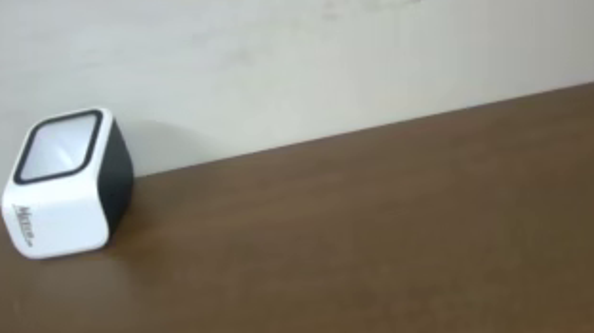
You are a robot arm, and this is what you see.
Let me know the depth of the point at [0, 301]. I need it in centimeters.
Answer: ~49.6 centimeters
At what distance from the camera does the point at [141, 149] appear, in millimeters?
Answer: ~643 millimeters
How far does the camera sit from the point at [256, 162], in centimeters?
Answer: ~61.6 centimeters
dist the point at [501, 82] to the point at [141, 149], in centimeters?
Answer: ~36.6 centimeters
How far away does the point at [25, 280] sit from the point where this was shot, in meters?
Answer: ~0.515 meters
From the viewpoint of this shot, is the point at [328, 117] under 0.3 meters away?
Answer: no
